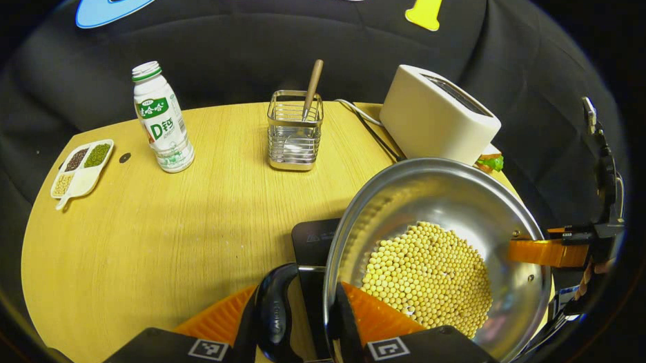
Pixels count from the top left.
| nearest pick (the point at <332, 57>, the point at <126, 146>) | the point at <126, 146> |
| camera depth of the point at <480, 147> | 0.288 m |
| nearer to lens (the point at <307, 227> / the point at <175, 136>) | the point at <307, 227> |
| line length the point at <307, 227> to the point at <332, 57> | 0.522 m |
